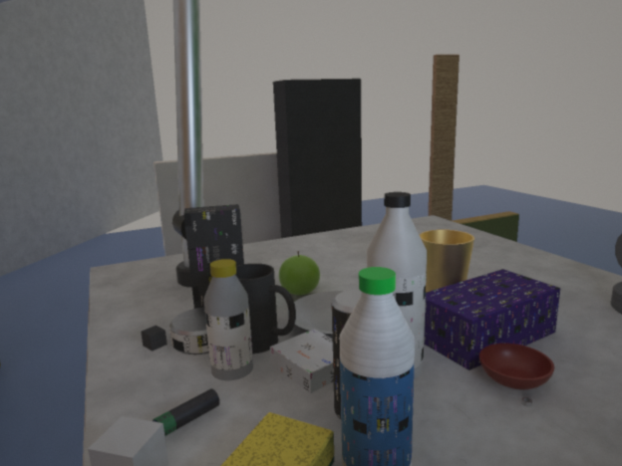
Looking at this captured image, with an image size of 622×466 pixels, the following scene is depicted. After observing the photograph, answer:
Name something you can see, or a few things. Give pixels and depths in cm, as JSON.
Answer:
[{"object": "mug", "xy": [264, 305], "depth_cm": 63.0}, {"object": "bottle", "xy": [227, 323], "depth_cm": 56.2}, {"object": "box", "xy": [305, 359], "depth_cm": 57.2}, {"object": "cup", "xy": [447, 257], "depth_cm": 71.2}]

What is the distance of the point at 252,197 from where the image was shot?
2.728m

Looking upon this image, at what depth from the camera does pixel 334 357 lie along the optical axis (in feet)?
1.600

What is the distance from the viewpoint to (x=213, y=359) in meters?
0.582

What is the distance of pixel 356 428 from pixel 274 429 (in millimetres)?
86

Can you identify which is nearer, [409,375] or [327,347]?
[409,375]

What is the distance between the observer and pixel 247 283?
24.19 inches

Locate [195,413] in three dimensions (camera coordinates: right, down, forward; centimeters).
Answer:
(-12.2, 19.2, 50.5)

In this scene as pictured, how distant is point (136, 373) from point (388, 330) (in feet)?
1.242

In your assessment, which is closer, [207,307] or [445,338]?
[207,307]

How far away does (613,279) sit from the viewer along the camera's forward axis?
84.8cm

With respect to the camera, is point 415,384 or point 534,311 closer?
point 415,384

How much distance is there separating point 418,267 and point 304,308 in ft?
0.869

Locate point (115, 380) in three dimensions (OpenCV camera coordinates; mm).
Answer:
(-243, 184, 591)

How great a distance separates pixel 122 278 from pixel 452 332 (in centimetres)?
65.2

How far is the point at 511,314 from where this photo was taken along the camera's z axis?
603mm

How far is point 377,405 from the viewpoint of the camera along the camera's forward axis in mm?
384

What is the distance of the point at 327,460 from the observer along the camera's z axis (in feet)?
1.406
